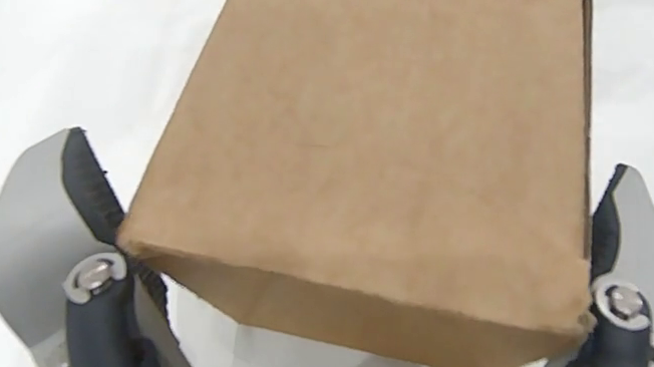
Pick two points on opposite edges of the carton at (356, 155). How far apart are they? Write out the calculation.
Actual span ≈ 8.0 cm
Edge pixels: (167, 126), (587, 192)
Span in pixels = √((587 − 167)² + (192 − 126)²) = 425 px
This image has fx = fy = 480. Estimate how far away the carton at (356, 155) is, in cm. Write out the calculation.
Depth = focal length × actual span / span in pixels = 480 × 8.0 / 425 = 9.0 cm
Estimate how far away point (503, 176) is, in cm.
8.8
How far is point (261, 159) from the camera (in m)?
0.088
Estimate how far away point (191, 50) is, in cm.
20.7
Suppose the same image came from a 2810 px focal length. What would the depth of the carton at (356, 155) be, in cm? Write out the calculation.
Depth = focal length × actual span / span in pixels = 2810 × 8.0 / 425 = 52.9 cm
